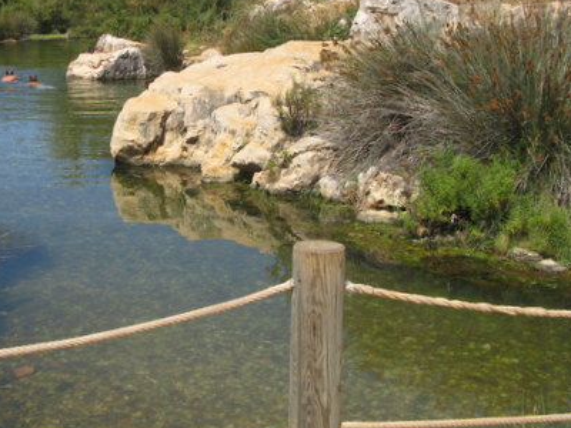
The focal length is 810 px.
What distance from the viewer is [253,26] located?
17.5 meters

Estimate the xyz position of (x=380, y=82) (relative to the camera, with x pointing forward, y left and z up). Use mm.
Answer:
(9230, -1070, 1497)

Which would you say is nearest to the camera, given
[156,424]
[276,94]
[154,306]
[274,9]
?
[156,424]

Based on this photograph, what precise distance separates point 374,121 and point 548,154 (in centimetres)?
201

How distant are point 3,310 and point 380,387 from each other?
2.96 m

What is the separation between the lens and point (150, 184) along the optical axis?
10840 mm

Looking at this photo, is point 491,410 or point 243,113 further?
point 243,113

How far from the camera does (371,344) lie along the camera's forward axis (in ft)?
19.1

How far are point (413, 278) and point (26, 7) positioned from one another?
152 ft

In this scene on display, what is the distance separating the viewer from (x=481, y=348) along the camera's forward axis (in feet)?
19.1

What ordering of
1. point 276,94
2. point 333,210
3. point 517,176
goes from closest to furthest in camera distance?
point 517,176 < point 333,210 < point 276,94

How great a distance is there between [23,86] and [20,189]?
39.8 ft

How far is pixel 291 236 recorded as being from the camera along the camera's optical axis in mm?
8457

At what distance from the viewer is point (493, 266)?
24.0 feet

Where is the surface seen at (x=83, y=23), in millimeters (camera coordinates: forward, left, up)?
(39705, 10117, 9559)

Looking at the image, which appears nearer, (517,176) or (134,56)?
(517,176)

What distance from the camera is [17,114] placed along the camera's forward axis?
53.6 ft

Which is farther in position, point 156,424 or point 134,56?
point 134,56

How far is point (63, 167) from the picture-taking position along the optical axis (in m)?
11.6

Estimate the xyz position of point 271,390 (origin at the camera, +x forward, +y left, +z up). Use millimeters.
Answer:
(5080, 87, -1102)

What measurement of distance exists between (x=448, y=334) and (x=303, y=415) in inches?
127

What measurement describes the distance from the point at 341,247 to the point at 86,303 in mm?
3826

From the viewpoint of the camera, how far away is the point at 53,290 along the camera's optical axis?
6577mm
